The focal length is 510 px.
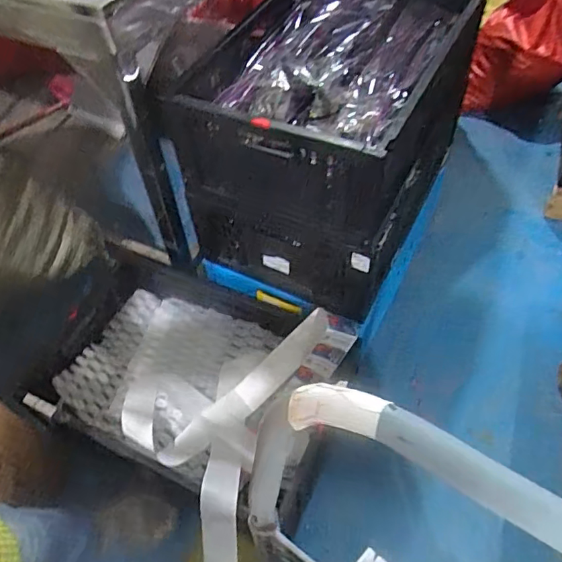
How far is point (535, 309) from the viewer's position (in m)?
1.302

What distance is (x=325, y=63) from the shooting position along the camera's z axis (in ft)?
2.904

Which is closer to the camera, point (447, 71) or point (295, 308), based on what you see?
point (447, 71)

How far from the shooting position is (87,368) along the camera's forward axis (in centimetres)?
110.9

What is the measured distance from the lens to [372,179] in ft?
2.620

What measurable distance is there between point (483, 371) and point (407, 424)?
97.9 cm

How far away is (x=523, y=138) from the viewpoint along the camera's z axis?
5.756ft

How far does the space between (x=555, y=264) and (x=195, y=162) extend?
101.6cm

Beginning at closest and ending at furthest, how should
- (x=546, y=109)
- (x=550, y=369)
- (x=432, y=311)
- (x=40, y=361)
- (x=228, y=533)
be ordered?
(x=228, y=533) < (x=40, y=361) < (x=550, y=369) < (x=432, y=311) < (x=546, y=109)

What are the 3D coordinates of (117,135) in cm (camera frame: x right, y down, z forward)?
(-58.3, -52.0, 177.5)

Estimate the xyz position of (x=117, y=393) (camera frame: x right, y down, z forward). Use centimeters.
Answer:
(-34.6, 23.6, 106.9)

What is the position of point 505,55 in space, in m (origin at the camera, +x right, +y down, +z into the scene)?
(0.769, -0.774, 1.752)

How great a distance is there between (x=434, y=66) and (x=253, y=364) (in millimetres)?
660

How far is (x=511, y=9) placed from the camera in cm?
168.7

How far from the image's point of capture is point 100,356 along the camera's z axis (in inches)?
44.34

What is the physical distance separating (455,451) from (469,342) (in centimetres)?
99.8

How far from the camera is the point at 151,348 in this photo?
1.130 meters

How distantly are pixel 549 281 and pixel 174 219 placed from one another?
0.974 metres

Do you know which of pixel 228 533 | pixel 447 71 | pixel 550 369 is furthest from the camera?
pixel 550 369

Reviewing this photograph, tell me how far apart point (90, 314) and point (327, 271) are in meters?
0.573

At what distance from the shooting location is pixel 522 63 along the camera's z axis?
1.707m

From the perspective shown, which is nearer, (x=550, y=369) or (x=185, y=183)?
(x=185, y=183)
